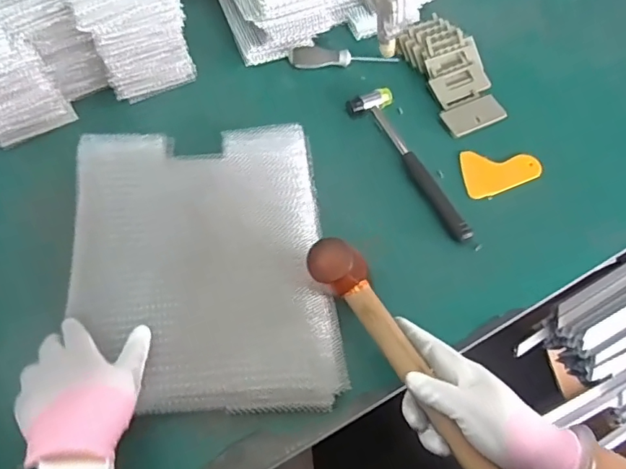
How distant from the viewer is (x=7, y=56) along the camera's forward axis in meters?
0.51

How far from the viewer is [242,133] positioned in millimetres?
625

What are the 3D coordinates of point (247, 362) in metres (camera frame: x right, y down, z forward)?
(-0.067, 0.129, 0.508)

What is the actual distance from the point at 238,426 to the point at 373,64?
1.710 feet

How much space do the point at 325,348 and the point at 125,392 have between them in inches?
7.68

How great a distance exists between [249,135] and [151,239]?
178 millimetres

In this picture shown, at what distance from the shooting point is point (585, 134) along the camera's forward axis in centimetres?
71.6

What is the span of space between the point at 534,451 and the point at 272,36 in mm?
589

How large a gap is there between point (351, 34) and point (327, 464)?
0.62m

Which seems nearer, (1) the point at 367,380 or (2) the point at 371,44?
(1) the point at 367,380

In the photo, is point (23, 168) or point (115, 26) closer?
point (115, 26)

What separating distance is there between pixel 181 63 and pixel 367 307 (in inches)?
16.57

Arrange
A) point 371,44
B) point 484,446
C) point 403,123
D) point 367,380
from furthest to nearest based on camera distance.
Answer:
point 371,44 > point 403,123 > point 367,380 > point 484,446

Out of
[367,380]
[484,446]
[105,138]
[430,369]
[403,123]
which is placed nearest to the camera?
[484,446]

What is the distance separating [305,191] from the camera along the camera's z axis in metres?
0.61

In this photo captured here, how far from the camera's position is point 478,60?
72.9 cm

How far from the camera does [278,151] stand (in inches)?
24.51

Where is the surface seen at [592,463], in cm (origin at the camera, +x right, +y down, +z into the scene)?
(21.1, 17.3, 39.7)

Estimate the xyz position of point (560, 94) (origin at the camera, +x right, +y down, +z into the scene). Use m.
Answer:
(0.357, -0.204, 0.744)

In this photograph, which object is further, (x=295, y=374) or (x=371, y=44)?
(x=371, y=44)

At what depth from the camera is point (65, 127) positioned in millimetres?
662

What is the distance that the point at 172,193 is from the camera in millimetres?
583

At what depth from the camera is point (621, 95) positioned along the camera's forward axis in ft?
2.33
